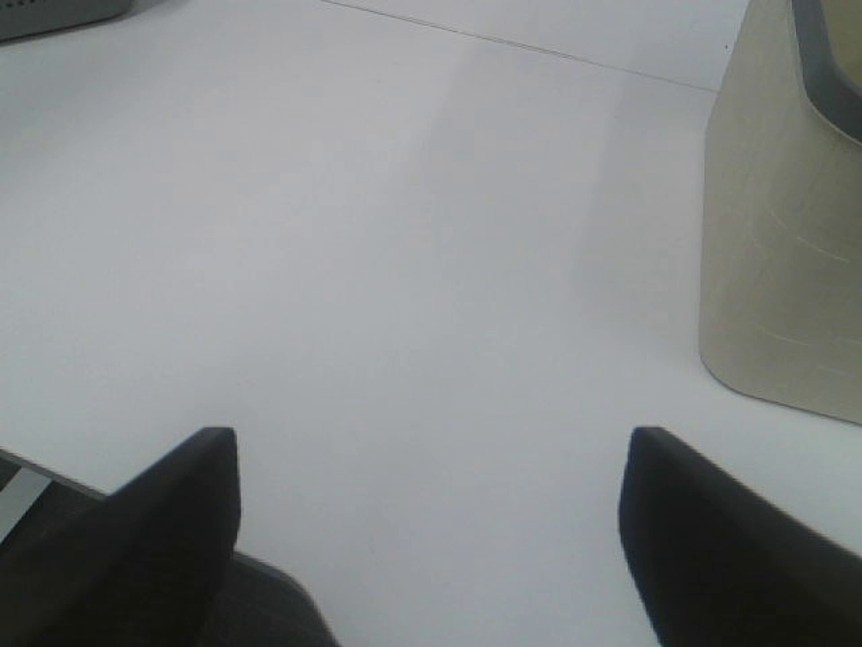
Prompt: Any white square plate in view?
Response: No

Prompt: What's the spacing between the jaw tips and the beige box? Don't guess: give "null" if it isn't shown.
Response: 0.296 m

